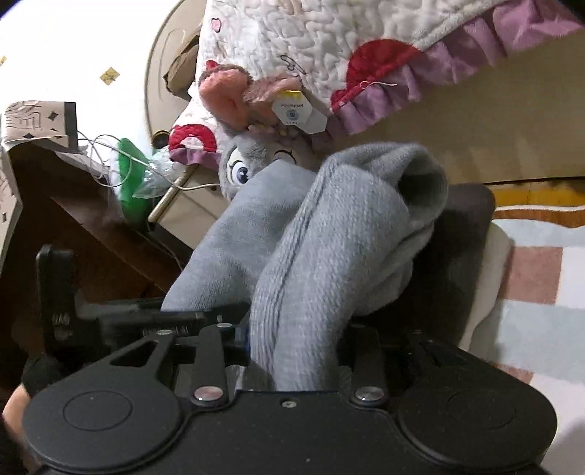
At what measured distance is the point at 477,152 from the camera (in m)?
0.27

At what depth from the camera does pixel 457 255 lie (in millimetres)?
166

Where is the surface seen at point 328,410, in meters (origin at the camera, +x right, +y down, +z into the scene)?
(0.009, 0.036, 0.053)

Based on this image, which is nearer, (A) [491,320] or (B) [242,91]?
(A) [491,320]

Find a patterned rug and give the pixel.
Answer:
[541, 292]

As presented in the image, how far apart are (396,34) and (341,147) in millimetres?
255

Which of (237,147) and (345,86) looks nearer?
(345,86)

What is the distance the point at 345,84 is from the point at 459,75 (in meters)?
0.17

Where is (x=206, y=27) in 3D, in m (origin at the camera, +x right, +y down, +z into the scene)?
(-0.177, -0.494, 0.419)

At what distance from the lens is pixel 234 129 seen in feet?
1.55

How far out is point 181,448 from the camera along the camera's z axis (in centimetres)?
3.9

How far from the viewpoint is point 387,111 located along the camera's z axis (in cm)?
30.5

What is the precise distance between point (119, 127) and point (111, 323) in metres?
1.09

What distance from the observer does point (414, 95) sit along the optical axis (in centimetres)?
25.4

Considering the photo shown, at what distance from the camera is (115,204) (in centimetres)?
60.3

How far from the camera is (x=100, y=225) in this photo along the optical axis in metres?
0.47

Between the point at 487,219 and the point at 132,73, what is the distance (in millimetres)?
1274

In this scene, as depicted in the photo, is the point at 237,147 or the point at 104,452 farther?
the point at 237,147
